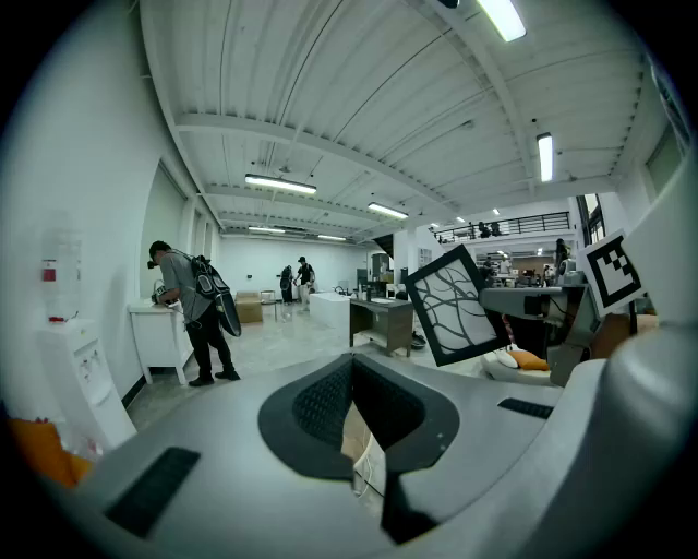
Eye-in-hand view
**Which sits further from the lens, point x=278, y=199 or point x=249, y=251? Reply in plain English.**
Out of point x=249, y=251 and point x=278, y=199, the one further from the camera is point x=249, y=251.

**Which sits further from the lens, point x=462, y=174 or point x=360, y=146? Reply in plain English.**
Out of point x=360, y=146 and point x=462, y=174, the one further from the camera is point x=462, y=174.

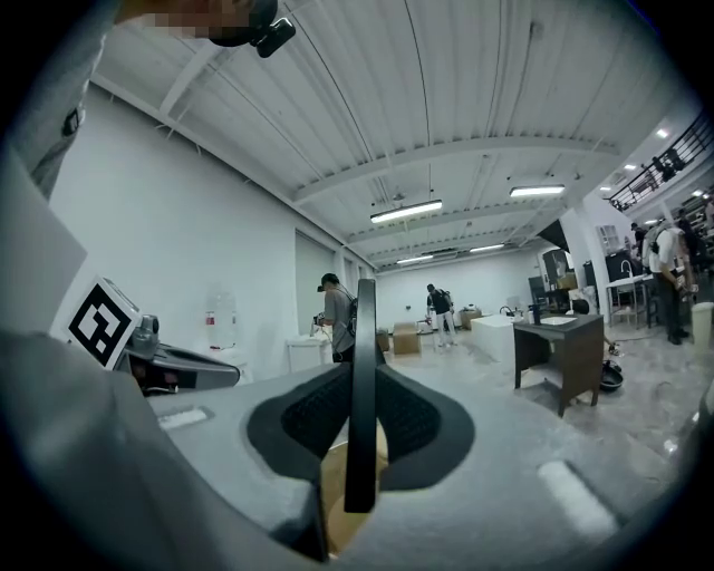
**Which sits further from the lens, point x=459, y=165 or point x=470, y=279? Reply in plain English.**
Out of point x=470, y=279 and point x=459, y=165, the one further from the camera is point x=470, y=279.

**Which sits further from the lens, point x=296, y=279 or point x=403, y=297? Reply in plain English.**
Out of point x=403, y=297 and point x=296, y=279, the one further from the camera is point x=403, y=297.

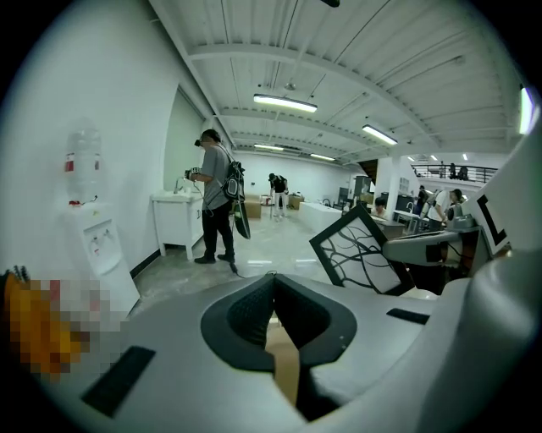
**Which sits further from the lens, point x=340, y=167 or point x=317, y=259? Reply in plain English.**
Out of point x=317, y=259 and point x=340, y=167, the one further from the camera is point x=340, y=167.

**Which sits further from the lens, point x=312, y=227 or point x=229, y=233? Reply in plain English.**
Out of point x=229, y=233 and point x=312, y=227, the one further from the camera is point x=312, y=227.

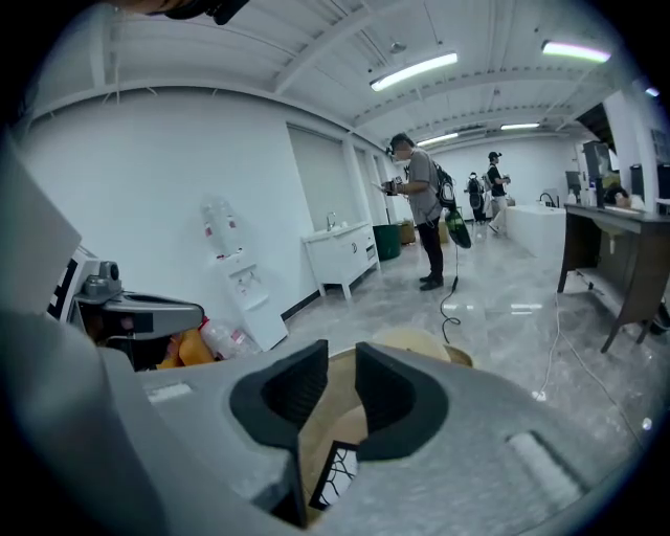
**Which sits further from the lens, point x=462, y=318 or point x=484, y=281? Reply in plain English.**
Out of point x=484, y=281 and point x=462, y=318, the one further from the camera is point x=484, y=281.

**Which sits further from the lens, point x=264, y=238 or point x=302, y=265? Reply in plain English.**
Out of point x=302, y=265 and point x=264, y=238, the one further from the camera is point x=302, y=265.

